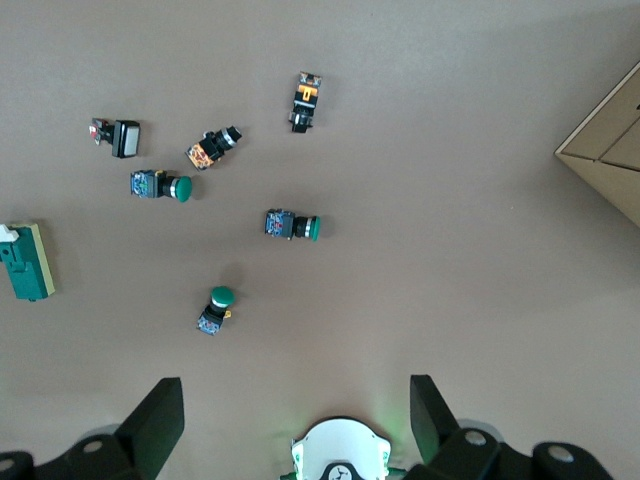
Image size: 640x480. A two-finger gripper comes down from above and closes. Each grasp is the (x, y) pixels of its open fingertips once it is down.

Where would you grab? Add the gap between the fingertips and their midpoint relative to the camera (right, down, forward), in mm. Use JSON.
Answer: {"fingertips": [[99, 154], [136, 109]], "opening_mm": 88, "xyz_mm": [-289, -153, 540]}

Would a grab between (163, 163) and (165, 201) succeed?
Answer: Yes

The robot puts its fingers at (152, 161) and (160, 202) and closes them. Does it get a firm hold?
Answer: Yes

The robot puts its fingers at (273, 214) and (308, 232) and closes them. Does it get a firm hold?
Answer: No

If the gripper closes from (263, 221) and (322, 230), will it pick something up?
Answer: Yes

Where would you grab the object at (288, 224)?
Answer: [[291, 241], [295, 205]]

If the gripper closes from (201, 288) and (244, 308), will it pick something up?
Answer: Yes

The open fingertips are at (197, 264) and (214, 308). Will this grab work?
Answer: No

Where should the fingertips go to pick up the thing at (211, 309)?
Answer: [[213, 283], [228, 325]]

